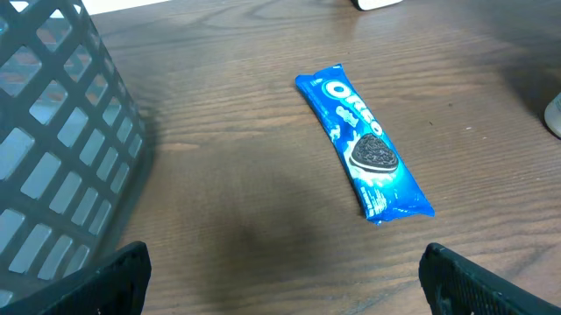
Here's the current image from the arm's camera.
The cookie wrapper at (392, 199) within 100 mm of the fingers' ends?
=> Nope.
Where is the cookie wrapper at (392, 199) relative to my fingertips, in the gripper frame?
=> 94 mm to the right / 66 mm down / 131 mm forward.
